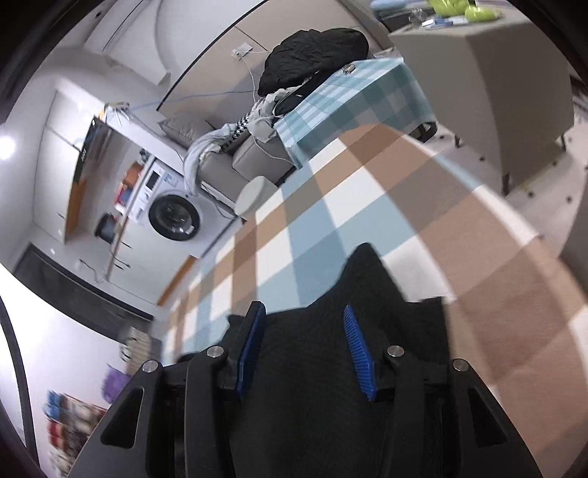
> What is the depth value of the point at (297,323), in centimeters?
20.8
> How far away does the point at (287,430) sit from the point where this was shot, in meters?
0.150
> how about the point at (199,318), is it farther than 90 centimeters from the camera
Nope.
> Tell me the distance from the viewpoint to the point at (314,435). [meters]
0.136
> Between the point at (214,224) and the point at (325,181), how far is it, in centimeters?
174.7
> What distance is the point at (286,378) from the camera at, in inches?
7.1
